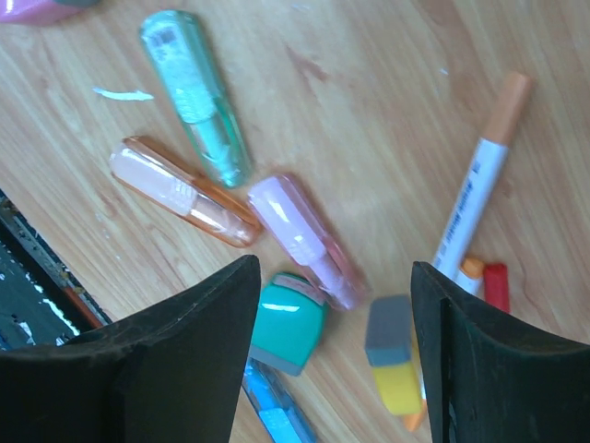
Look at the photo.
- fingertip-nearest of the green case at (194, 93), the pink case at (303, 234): the pink case
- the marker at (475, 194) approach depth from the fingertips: 1.8 inches
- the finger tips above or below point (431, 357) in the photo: above
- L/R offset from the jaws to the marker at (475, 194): 2.6 inches right
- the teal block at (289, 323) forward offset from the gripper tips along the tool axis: 0.5 inches
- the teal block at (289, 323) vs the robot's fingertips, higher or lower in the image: lower
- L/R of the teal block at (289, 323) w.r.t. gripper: left
